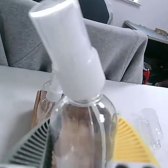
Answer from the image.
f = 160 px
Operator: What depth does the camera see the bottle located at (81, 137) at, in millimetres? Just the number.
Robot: 92
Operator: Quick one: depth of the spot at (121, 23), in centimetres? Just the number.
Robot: 260.9
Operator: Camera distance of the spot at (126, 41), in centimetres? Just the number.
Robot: 47.8
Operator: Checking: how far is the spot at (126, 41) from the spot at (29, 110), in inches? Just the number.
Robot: 13.2
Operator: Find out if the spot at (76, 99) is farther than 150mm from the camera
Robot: no
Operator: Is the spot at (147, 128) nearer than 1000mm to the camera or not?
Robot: yes
